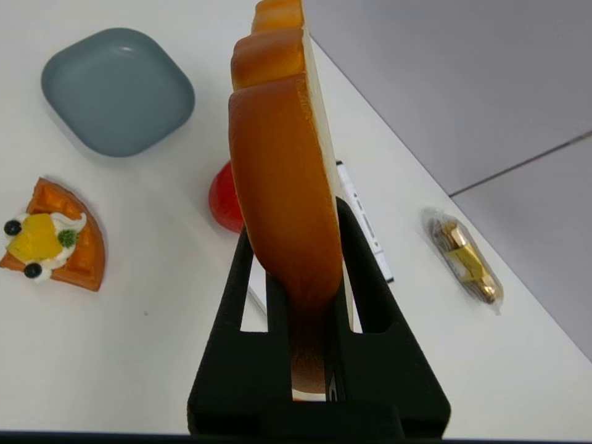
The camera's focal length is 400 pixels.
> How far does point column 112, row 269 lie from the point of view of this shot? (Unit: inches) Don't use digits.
Fourteen inches
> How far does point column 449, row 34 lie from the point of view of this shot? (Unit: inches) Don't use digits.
Sixteen inches
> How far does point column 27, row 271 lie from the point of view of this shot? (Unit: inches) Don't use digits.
Twelve inches
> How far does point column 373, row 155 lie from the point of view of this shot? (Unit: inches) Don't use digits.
Twenty-one inches
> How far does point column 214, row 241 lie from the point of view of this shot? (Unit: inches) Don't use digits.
Sixteen inches
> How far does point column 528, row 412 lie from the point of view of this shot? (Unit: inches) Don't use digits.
Twenty inches
